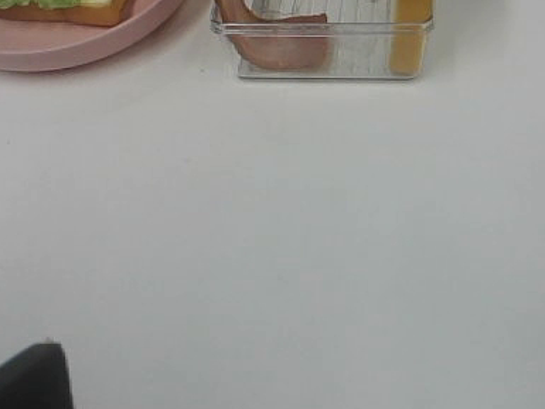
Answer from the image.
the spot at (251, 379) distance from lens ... 34.2 centimeters
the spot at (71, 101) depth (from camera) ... 46.2 centimeters
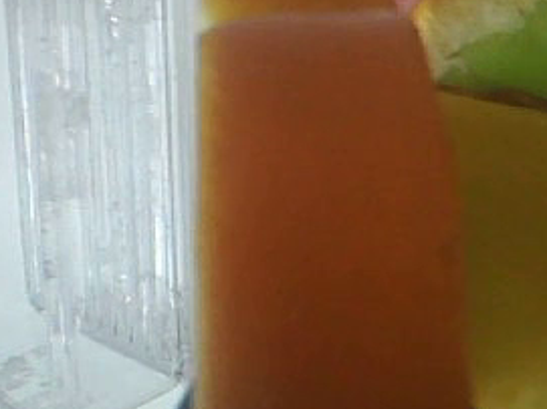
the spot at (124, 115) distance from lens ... 35.5 centimeters
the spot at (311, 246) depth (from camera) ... 7.3 centimeters
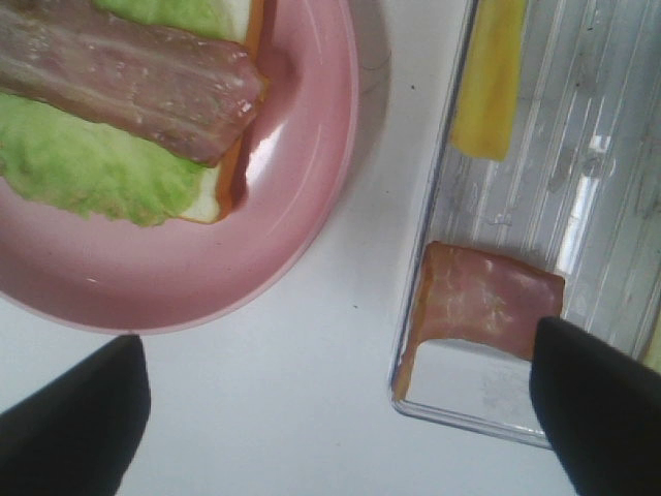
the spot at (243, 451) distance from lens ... 25.8 centimeters
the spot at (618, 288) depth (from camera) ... 21.8 centimeters
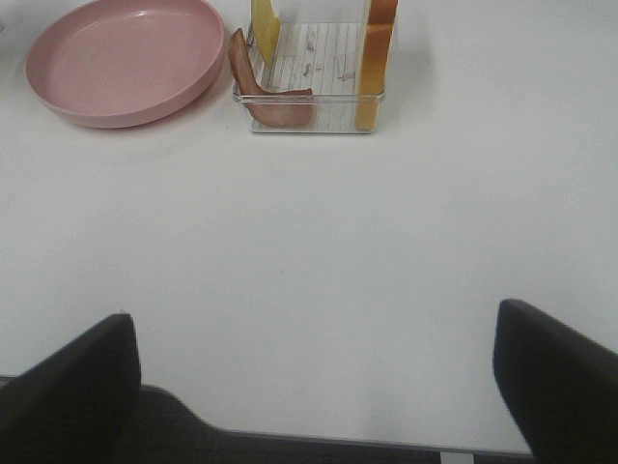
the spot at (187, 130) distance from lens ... 46.2 centimeters
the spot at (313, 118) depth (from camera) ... 43.1 centimeters
